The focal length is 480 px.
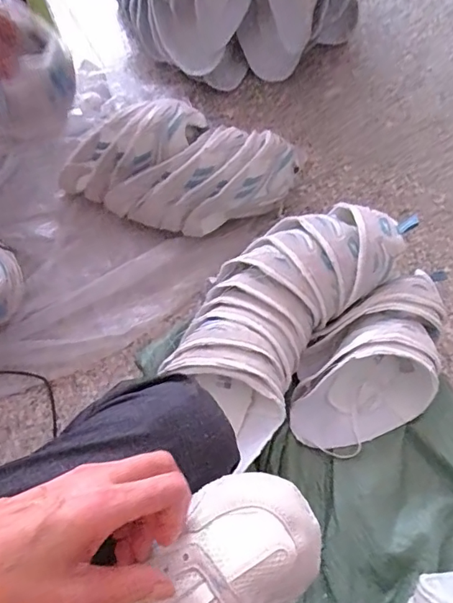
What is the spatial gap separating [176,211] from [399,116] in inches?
21.18

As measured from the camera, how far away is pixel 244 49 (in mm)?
1084

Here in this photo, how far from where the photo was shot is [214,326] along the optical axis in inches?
27.48

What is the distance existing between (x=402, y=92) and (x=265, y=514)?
104.8 cm

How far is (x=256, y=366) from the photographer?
660 mm

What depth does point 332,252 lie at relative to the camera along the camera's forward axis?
27.71 inches

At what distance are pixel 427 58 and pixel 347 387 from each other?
82.5cm

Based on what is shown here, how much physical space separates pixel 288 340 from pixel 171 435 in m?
0.386

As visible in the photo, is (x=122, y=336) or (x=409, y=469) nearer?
(x=409, y=469)

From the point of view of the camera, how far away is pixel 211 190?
2.772 ft

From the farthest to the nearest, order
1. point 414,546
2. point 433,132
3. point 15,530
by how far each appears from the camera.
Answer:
point 433,132 > point 414,546 > point 15,530

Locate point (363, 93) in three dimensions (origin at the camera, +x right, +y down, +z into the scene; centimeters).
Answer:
(29.3, -44.2, 110.1)

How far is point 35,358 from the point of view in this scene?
796 mm

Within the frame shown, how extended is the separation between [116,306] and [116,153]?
26.9 centimetres

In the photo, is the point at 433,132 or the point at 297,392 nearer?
the point at 297,392

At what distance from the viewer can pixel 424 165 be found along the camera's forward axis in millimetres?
1003

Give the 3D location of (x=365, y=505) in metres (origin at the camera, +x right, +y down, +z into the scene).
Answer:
(0.202, 0.300, 0.681)

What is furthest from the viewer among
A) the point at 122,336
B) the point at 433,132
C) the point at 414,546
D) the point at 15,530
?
the point at 433,132

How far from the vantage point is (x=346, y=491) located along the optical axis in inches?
27.33

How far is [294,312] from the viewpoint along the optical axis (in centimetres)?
71.0

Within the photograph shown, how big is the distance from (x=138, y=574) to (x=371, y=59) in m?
1.194

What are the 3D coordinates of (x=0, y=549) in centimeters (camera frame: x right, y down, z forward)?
(-11.5, 12.7, 22.9)

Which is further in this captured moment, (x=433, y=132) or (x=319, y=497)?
(x=433, y=132)
